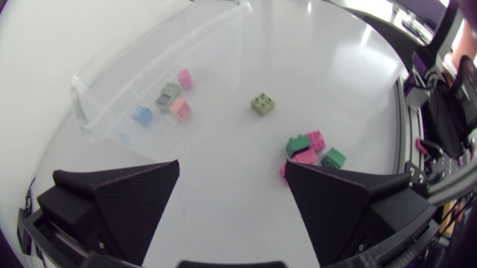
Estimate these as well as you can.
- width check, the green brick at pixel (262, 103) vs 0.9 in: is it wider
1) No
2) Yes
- 2)
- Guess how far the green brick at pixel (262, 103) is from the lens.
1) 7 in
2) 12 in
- 2)
